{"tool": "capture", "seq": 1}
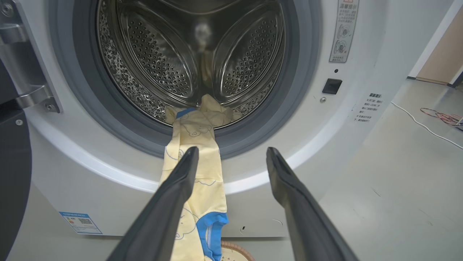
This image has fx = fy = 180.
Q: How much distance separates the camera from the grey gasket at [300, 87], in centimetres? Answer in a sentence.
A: I'd say 25.1 centimeters.
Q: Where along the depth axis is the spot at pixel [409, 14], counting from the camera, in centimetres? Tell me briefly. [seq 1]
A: Estimated at 19.3 centimeters.
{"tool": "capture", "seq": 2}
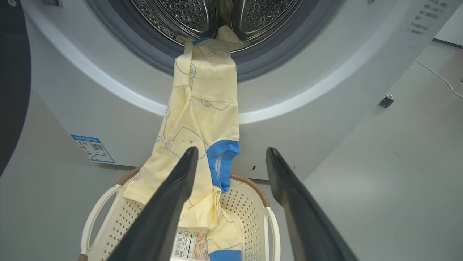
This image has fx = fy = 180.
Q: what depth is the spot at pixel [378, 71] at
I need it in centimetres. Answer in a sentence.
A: It's 24.7 centimeters away.
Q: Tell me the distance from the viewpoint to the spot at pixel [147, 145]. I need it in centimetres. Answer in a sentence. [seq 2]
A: I'd say 36.3 centimeters.
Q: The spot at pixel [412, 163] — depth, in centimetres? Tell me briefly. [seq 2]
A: Somewhere near 66.1 centimeters.
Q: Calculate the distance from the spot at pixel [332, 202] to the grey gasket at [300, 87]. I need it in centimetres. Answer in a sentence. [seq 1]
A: That's roughly 58.6 centimeters.
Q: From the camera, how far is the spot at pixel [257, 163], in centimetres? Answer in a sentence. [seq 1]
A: Its depth is about 33.3 centimeters.
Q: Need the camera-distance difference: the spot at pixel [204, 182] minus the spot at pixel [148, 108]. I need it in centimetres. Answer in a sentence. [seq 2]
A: It's 4.9 centimeters deeper.
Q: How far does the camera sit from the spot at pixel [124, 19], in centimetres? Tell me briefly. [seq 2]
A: 22.9 centimeters or so.
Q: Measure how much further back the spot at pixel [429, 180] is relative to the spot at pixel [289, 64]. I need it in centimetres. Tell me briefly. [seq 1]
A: Around 55.7 centimeters, I think.
